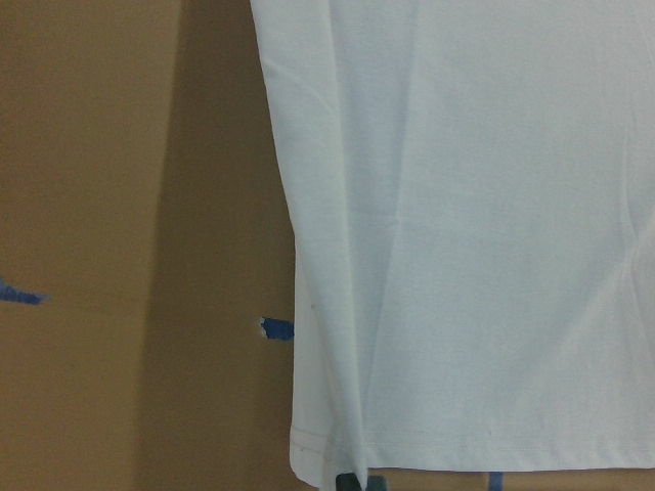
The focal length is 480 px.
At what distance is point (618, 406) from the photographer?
1.059 ft

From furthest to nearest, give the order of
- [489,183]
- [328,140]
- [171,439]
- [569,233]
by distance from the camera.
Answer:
[569,233]
[489,183]
[171,439]
[328,140]

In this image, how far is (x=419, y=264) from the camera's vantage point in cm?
27.7

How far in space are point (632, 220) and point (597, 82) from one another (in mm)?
101

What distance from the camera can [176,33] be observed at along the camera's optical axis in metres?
0.238

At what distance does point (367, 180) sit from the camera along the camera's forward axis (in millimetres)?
268

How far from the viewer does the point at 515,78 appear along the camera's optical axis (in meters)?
0.308

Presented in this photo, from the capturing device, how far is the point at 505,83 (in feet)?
1.000

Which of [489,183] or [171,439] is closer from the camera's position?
[171,439]

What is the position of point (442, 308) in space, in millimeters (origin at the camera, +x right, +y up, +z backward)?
(68, -35, -281)

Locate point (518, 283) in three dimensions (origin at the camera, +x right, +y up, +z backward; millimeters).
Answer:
(120, -22, -301)

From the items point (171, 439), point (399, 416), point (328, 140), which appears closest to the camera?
point (328, 140)

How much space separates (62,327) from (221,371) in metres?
0.075

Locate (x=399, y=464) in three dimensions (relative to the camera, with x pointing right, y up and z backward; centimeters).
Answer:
(4.0, -12.1, -26.5)

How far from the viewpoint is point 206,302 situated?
0.775ft

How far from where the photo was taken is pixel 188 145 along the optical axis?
9.34 inches

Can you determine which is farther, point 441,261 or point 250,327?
point 441,261

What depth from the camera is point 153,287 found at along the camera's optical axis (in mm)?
228

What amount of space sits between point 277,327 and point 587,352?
213 millimetres

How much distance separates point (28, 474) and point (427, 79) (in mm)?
288

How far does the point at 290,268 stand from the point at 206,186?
0.196 ft

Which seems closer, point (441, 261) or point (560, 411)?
point (441, 261)

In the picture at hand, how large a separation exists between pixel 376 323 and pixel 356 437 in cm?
10.9
